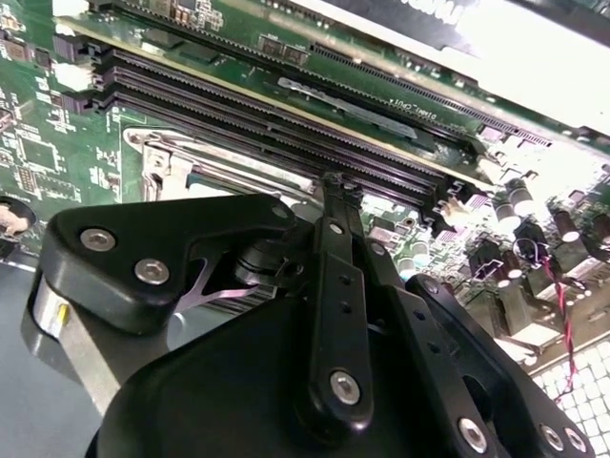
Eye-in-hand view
- Which is further into the scene, the spot at (352, 385) or the spot at (448, 123)? Use a full sentence.
- Given the spot at (352, 385) and the spot at (448, 123), the farther one from the lens is the spot at (448, 123).
- what is distance of the spot at (429, 93) to the camera
Tell me briefly.
- The spot at (429, 93) is at a depth of 123 mm.
- How far apart are the spot at (448, 123) and the spot at (352, 385) in real space, point to point? Use a full sentence.
- The segment joining the spot at (448, 123) and the spot at (352, 385) has a length of 108 mm.
- Is the spot at (224, 254) farther from the camera than the spot at (579, 332), or is it the other way around? Use a full sentence.
- Comparing the spot at (224, 254) with the spot at (579, 332), the object at greater depth is the spot at (579, 332).
- Please tell me the depth of the spot at (509, 158) as seen from the camera. Tell me briefly.
- The spot at (509, 158) sits 145 mm from the camera.
